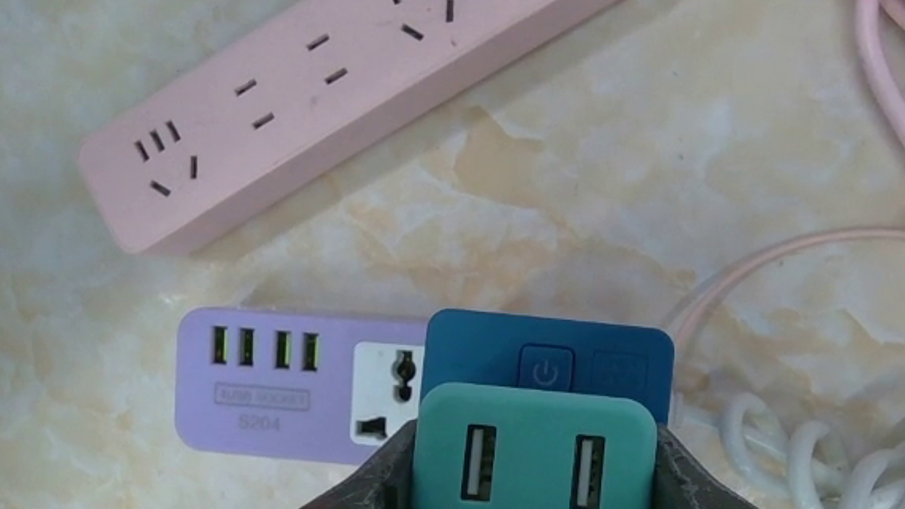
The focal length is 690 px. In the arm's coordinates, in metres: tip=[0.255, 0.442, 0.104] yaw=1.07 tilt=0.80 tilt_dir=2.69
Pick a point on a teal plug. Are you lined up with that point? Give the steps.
Teal plug: at (535, 458)
Going straight down, the gripper lands at: (538, 435)
Error right in the image: about 0.002 m
Error up in the image: about 0.003 m
Image right, in the arm's axes = (cos(yaw), sin(yaw)) = (cos(1.07), sin(1.07)) = (0.480, 0.877)
Image up, in the arm's axes = (-sin(yaw), cos(yaw)) = (-0.877, 0.480)
Move = error right * image right + error up * image up = 0.002 * (0.480, 0.877) + 0.003 * (-0.877, 0.480) = (-0.002, 0.003) m
New position = tip + move = (0.255, 0.442) + (-0.002, 0.003) = (0.253, 0.445) m
Length of the move = sqrt((-0.002)^2 + 0.003^2) = 0.004 m
Lined up (within 0.02 m)? 0.004 < 0.02, so yes
